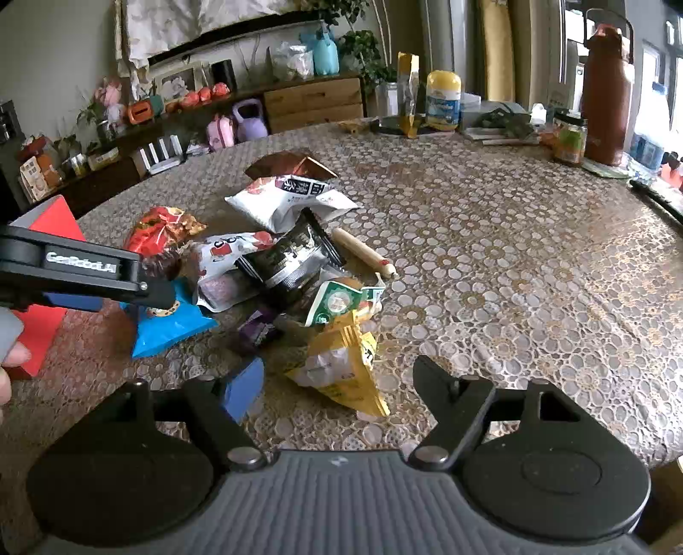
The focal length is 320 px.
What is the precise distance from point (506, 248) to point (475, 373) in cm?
13.9

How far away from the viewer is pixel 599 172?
0.363 metres

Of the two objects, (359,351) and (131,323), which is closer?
(359,351)

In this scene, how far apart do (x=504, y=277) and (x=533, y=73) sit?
156.4cm

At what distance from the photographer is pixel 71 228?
30.2 cm

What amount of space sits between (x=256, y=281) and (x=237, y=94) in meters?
1.663

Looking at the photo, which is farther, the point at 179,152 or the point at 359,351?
the point at 179,152

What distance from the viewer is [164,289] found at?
17.4cm

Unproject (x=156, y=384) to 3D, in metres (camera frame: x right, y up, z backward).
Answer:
(-0.133, -0.073, -0.200)

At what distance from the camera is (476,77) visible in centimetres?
129.6

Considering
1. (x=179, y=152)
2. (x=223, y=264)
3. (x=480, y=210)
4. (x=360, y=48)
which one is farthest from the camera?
(x=179, y=152)

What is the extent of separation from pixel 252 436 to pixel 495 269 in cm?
22.3

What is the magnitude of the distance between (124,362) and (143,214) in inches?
11.91

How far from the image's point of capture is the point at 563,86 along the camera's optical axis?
1.349 ft

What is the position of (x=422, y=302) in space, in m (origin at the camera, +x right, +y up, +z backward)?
(0.062, -0.012, -0.230)

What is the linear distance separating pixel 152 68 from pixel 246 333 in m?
2.099

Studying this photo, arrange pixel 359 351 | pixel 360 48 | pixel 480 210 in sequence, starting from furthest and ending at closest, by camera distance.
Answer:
pixel 360 48, pixel 480 210, pixel 359 351

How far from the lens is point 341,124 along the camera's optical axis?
581mm

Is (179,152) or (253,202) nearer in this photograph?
(253,202)

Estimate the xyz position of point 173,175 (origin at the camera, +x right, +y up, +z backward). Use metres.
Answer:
(-0.316, 0.213, -0.534)

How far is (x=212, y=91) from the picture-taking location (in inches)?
57.63

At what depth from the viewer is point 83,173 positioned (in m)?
1.499

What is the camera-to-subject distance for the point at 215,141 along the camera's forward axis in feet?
5.044
